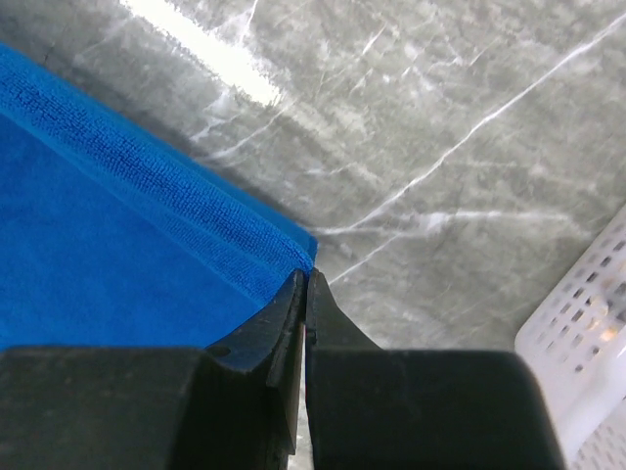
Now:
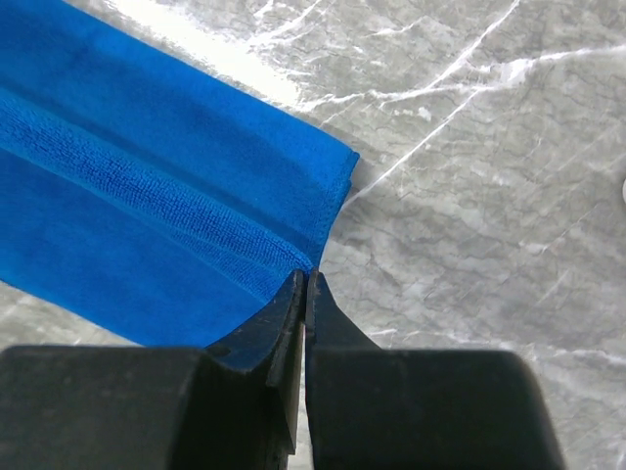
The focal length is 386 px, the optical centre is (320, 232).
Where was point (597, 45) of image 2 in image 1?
[506, 210]
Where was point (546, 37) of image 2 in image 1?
[463, 197]
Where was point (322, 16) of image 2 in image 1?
[255, 149]
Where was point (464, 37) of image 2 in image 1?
[388, 186]
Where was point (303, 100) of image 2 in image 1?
hidden
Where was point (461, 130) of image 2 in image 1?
[378, 269]
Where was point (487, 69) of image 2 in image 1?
[407, 217]
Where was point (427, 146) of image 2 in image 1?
[345, 279]
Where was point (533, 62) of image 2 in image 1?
[449, 217]
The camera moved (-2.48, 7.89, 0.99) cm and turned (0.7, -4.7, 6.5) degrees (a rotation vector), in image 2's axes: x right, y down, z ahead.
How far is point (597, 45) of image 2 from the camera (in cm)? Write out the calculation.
Same point in image 1: (506, 210)
Lens distortion: small
Corrected for the turn = (506, 210) rotated by (-0.7, 4.7, -6.5) degrees = (543, 190)
Disparity in y = 190 - 45 = 145 px
Pixels from centre = 190 - 232 = -42 px
Depth = (focal length · move down - pixels from centre · move ahead) / disparity = (386 · 7.89 - (-42) · 0.99) / 145 = (3045.54 - (-41.58)) / 145 = 3087.12 / 145 = 21.3 cm
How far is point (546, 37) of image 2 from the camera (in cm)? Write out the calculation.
Same point in image 1: (463, 197)
Lens distortion: small
Corrected for the turn = (463, 197) rotated by (-0.7, 4.7, -6.5) degrees = (495, 182)
Disparity in y = 182 - 37 = 145 px
Pixels from centre = 182 - 232 = -50 px
Depth = (focal length · move down - pixels from centre · move ahead) / disparity = (386 · 7.89 - (-50) · 0.99) / 145 = (3045.54 - (-49.5)) / 145 = 3095.04 / 145 = 21.3 cm
